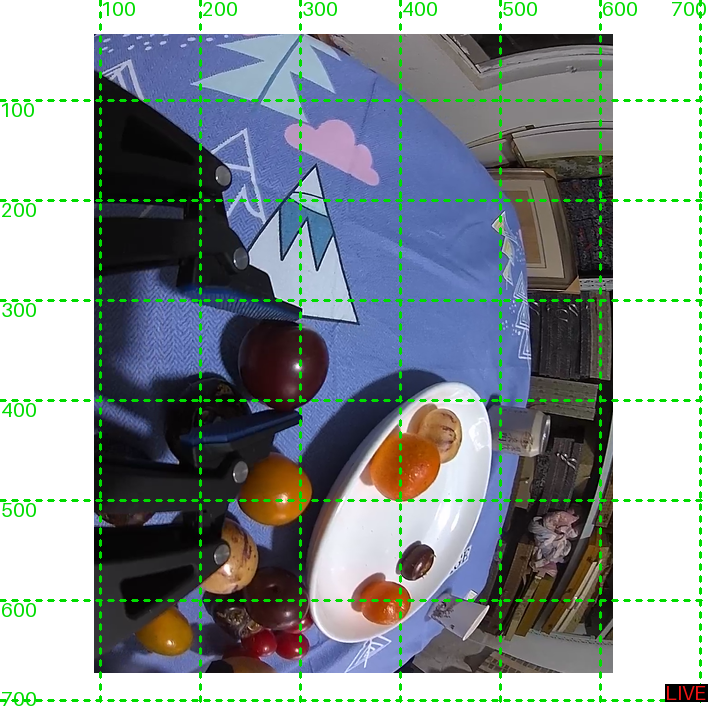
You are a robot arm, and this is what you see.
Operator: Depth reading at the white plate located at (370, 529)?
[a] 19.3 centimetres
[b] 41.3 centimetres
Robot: [a] 19.3 centimetres
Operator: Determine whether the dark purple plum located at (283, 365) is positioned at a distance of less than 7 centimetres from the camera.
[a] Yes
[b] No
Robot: [b] No
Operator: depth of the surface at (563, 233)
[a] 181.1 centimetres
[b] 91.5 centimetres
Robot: [b] 91.5 centimetres
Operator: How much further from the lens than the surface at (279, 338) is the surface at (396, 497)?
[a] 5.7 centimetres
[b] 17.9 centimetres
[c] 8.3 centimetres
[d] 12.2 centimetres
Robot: [a] 5.7 centimetres
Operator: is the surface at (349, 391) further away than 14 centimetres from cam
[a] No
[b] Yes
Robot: [b] Yes
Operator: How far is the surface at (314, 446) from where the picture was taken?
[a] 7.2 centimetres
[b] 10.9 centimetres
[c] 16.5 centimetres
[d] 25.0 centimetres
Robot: [c] 16.5 centimetres
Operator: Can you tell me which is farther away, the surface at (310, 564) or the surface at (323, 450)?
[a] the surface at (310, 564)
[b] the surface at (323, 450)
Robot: [b] the surface at (323, 450)
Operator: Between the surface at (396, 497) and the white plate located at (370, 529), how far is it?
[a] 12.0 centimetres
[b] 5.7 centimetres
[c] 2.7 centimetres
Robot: [b] 5.7 centimetres
